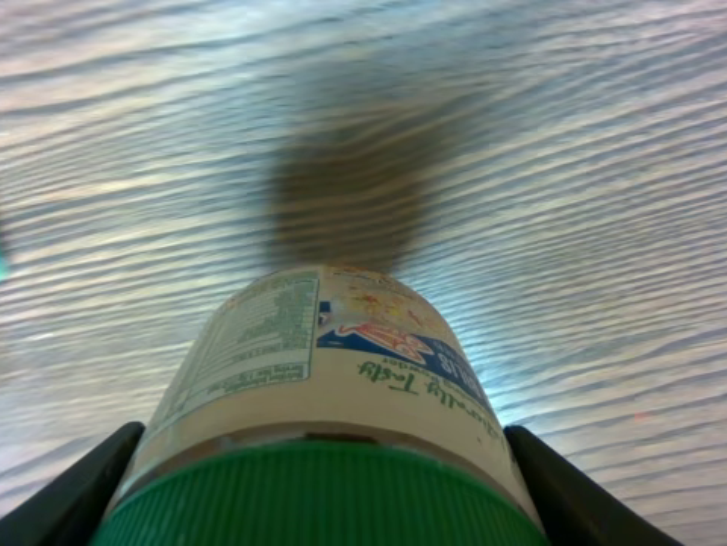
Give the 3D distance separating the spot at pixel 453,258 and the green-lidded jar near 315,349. 88 mm
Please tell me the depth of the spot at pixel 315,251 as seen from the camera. 158 mm
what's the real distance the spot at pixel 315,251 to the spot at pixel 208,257 36 mm
